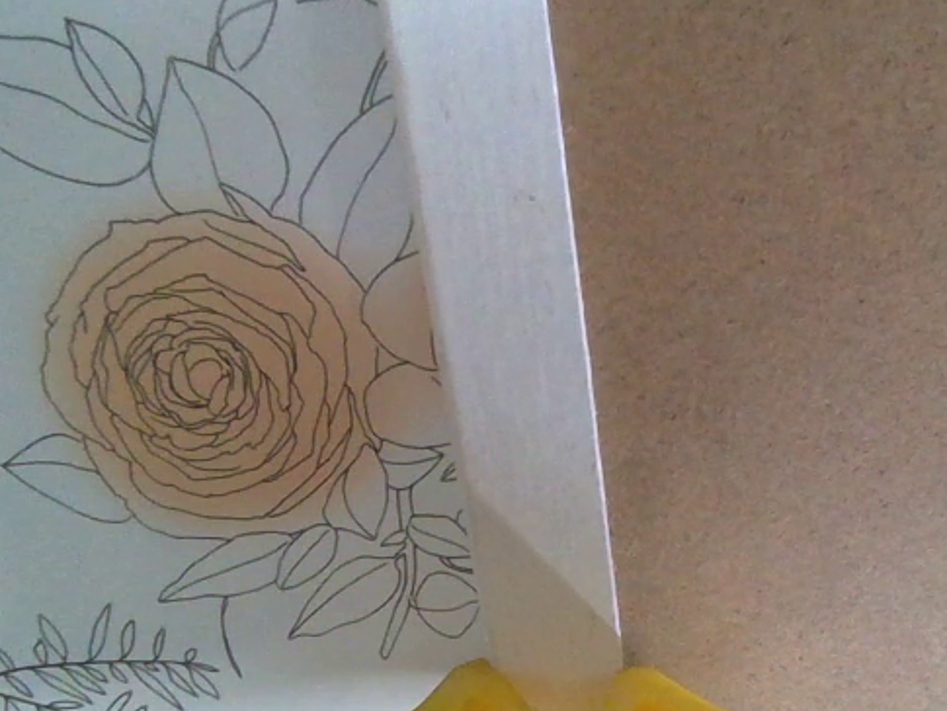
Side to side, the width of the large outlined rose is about 4 centimetres.
